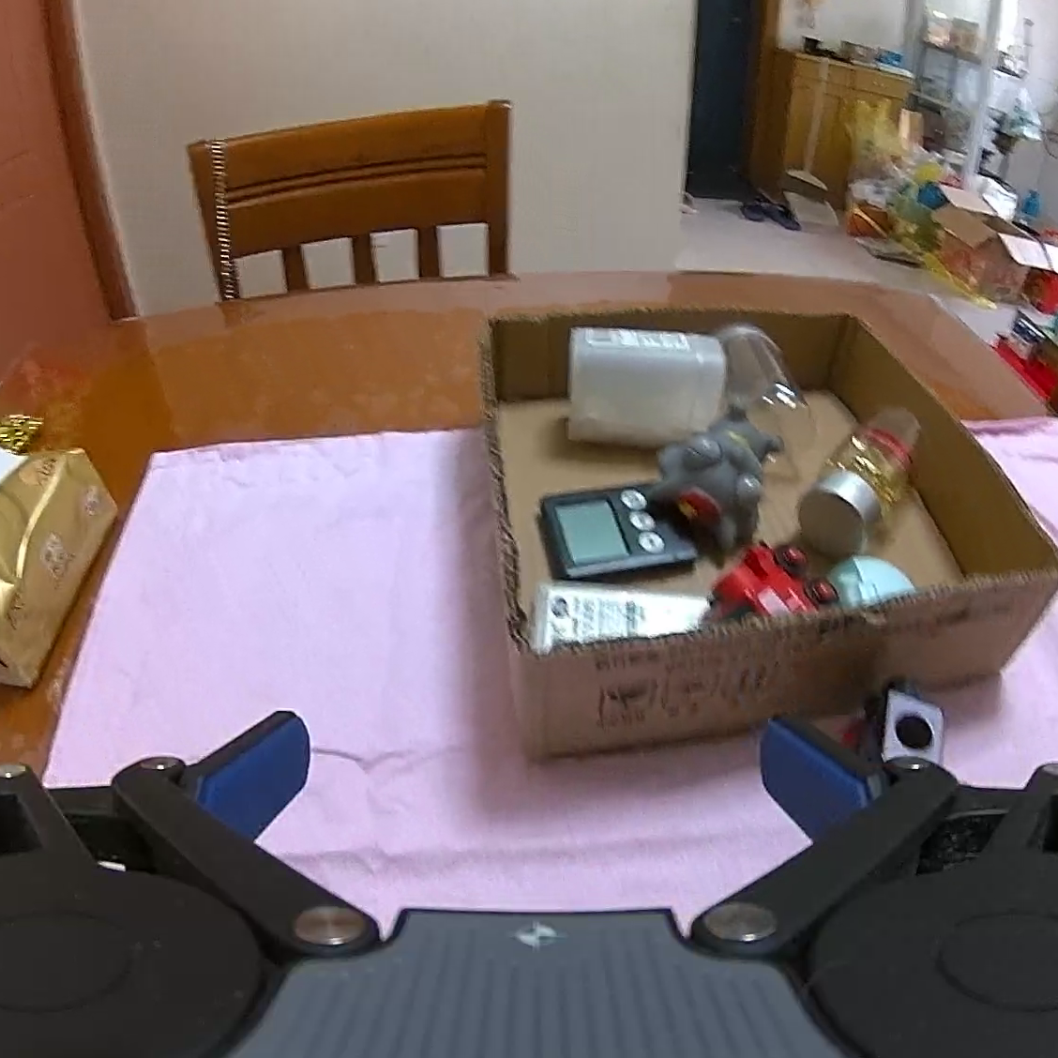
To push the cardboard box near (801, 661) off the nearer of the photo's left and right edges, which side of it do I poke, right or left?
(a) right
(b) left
b

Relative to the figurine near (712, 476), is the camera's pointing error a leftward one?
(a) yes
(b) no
a

